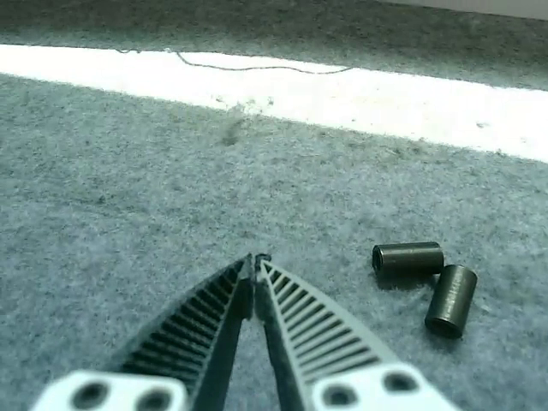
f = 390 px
camera to the surface at (494, 336) distance pls
Roughly 19.9 centimetres.

From the camera, how far is the surface at (201, 395)?
Somewhere near 7.7 centimetres.

Of the surface at (398, 199) and the surface at (452, 27), which lies nearer to the camera?
the surface at (398, 199)

How far back from the surface at (237, 377) is the surface at (329, 33) along the optical axis?
About 18.0 centimetres.

More than 20 centimetres between the camera and the surface at (294, 120)? (yes/no)
yes

Can you estimate how far the surface at (201, 395) is from the surface at (494, 336)?
Estimated: 17.9 centimetres.

Could you work out the distance between the surface at (329, 33) and the surface at (452, 27)?
My estimate is 12.3 centimetres.

